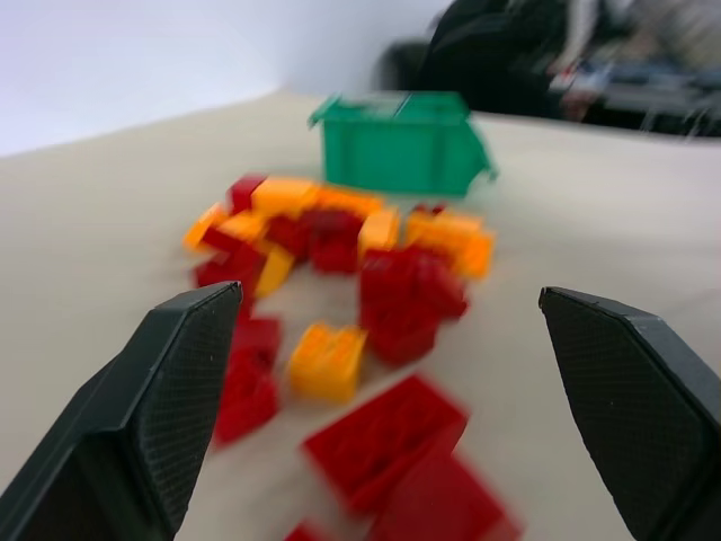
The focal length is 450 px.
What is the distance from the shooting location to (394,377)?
221 mm

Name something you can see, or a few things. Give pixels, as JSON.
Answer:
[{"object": "bin", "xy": [400, 144]}]

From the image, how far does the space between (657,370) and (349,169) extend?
1.309ft

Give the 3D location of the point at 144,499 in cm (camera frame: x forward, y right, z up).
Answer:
(6.2, -3.1, -3.2)

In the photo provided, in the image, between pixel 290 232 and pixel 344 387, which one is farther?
pixel 290 232

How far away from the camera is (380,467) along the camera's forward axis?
146 mm

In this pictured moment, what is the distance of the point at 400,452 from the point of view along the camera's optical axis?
15.0cm

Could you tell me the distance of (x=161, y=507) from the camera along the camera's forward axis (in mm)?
64

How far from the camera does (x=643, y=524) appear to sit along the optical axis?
0.221 ft

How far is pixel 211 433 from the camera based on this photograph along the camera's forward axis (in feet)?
0.268

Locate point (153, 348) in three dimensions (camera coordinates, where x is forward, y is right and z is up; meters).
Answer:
(0.066, -0.031, -0.012)

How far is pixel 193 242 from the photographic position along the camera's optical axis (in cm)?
32.8

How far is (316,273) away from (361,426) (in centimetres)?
16.2

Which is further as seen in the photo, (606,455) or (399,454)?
(399,454)

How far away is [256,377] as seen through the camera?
19.3 centimetres

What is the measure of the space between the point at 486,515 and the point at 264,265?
0.191m
